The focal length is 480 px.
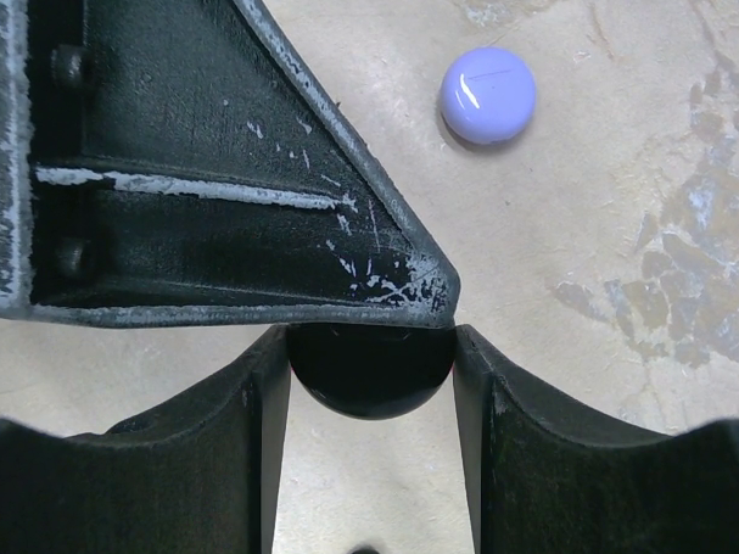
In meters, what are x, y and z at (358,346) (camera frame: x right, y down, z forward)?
(-0.003, 0.019, 0.132)

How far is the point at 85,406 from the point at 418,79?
0.810ft

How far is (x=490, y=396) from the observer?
0.098 meters

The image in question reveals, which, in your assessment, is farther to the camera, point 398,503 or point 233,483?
point 398,503

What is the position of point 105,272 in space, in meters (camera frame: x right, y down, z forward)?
(-0.048, -0.001, 0.087)

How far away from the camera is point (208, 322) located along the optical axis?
0.087 metres

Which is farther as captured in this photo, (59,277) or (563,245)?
(563,245)

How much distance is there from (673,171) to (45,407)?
360 millimetres

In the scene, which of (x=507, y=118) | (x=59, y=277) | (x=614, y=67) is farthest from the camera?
(x=614, y=67)

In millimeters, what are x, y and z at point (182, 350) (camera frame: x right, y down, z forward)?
(-98, 38, 249)

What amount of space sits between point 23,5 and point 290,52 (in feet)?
0.120

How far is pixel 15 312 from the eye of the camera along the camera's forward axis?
73mm

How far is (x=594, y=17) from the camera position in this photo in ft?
0.876

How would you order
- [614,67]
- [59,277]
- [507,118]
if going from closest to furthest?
[59,277] < [507,118] < [614,67]

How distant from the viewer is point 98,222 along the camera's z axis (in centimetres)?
8.5

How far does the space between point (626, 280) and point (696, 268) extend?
0.135 feet

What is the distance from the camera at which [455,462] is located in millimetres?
248

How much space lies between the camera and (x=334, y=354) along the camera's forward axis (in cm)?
13.3

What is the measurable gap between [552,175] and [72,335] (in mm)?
269

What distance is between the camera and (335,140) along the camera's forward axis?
8.8cm

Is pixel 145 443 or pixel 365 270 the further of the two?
pixel 365 270

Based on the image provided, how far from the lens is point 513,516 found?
0.082 m
